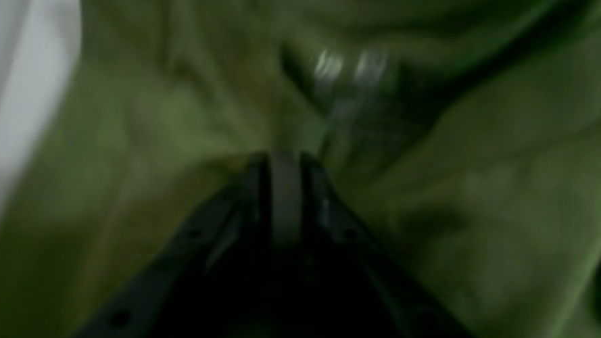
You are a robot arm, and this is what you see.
Query: camera distance: the spot at pixel (38,73) less than the spot at pixel (277,172)? Yes or no?
Result: no
Query: In the actual world, the spot at pixel (243,31) is how far from the spot at pixel (570,116) in centimetres?
Result: 11.4 cm
Query: Tell me how far into the scene the spot at pixel (43,82) sits, measured from the camera. Report lengths in centimetres.
Result: 19.3 cm
Query: Compute the depth of the spot at pixel (570,116) in camera coordinates. Report lengths in centimetres.
Result: 11.4 cm
Query: In three-dimensional space, how far apart are the spot at pixel (43,82) and the spot at pixel (399,97) in centimetres?
Result: 18.5 cm
Query: What's the distance between the spot at pixel (255,101) and the spot at pixel (38,73) in centimetres?
Result: 14.0 cm
